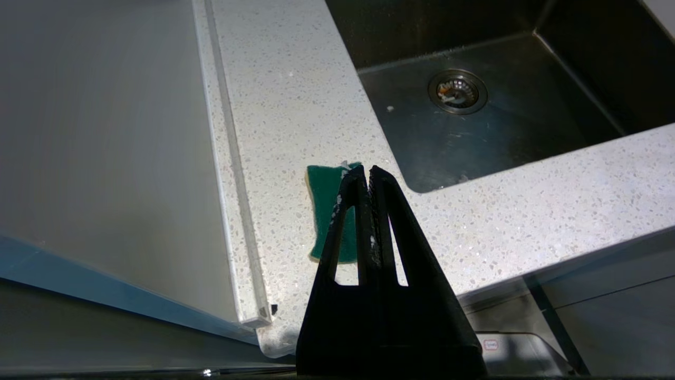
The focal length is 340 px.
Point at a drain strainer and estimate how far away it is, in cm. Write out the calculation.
Position in the image: (457, 91)
Opposite edges: (428, 92), (487, 92)
Size in the image = 487 - 428 = 59 px
Physical size ≈ 11.6 cm
Distance = focal length · physical size / size in the image = 340 · 11.6 / 59 = 66.8 cm
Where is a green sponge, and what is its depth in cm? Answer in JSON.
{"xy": [324, 176], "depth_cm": 33.6}
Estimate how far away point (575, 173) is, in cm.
34.1
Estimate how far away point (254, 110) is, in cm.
37.8
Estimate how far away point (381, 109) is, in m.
0.67
